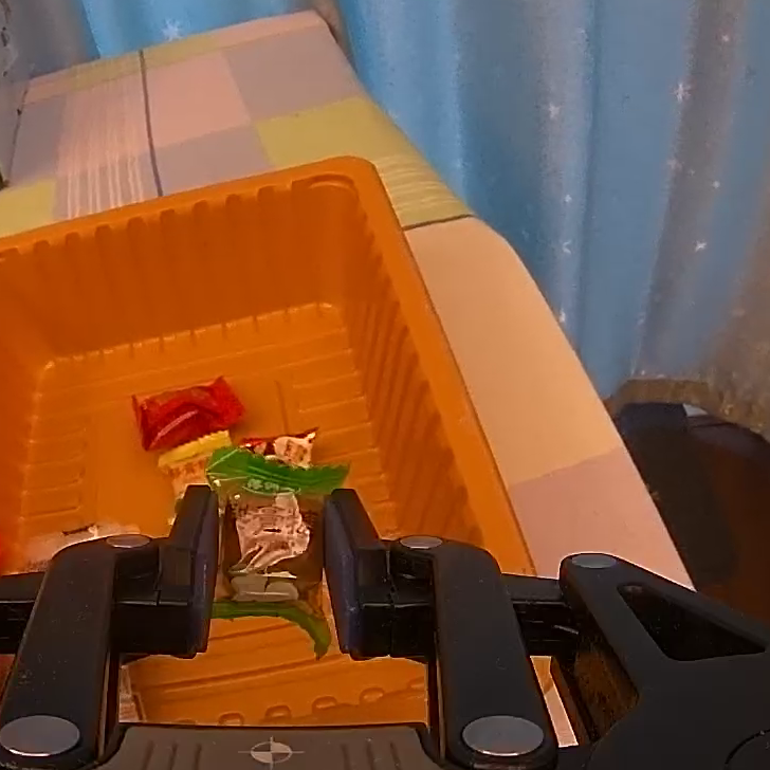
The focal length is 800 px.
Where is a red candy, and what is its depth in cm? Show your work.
Pixel: (186, 415)
Edges: (139, 427), (240, 402)
Span in pixels = √((240 - 139)² + (427 - 402)²) = 104 px
Physical span ≈ 4.5 cm
Depth = focal length · physical span / span in pixels = 800 · 4.5 / 104 = 34.6 cm
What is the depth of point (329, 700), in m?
0.244
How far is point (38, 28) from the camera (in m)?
0.738
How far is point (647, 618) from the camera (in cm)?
7.8
